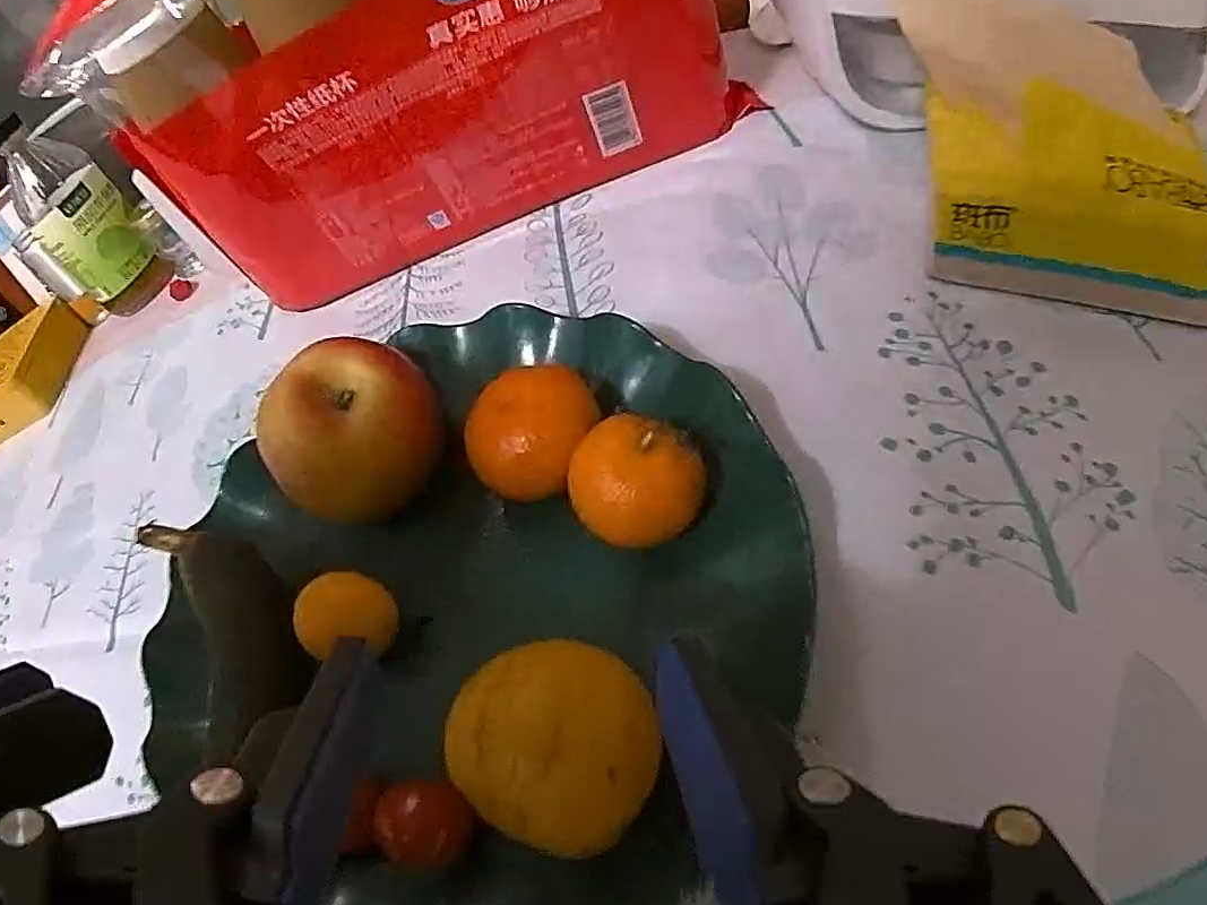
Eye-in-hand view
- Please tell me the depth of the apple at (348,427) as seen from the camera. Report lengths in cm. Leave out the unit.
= 22.5
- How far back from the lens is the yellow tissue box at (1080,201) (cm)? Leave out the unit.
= 16.5
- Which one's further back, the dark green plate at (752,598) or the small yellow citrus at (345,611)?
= small yellow citrus
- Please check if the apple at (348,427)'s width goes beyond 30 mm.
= Yes.
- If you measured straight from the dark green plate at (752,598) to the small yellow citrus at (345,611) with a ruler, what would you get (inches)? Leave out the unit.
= 4.9
